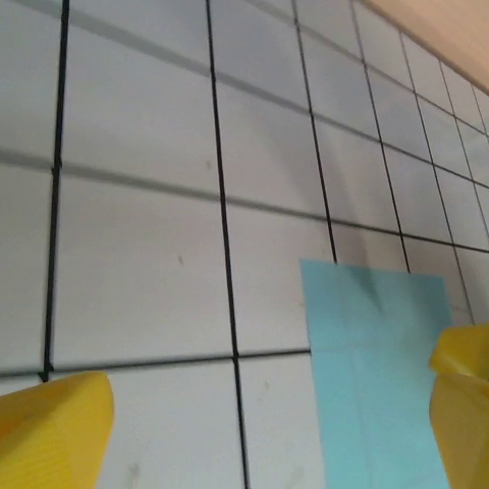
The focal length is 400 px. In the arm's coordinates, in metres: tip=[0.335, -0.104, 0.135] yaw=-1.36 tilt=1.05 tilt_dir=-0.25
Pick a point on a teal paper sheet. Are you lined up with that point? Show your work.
Teal paper sheet: pixel (375, 321)
Spot straight below the gripper: (101, 409)
Gap right in the image ≈ 0.204 m
Gap up in the image ≈ 0.072 m
Image right, in the arm's axes = (cos(yaw), sin(yaw)) = (cos(-1.36), sin(-1.36)) = (0.209, -0.978)
Image up, in the arm's axes = (-sin(yaw), cos(yaw)) = (0.978, 0.209)
Move = gap right × image right + gap up × image up = 0.204 × (0.209, -0.978) + 0.072 × (0.978, 0.209) = (0.113, -0.184) m
New position = tip + move = (0.335, -0.104) + (0.113, -0.184) = (0.448, -0.288) m
Distance to move = √(0.113² + (-0.184)²) = 0.216 m
Lined up (within 0.02 m)? 0.216 ≥ 0.02, so no
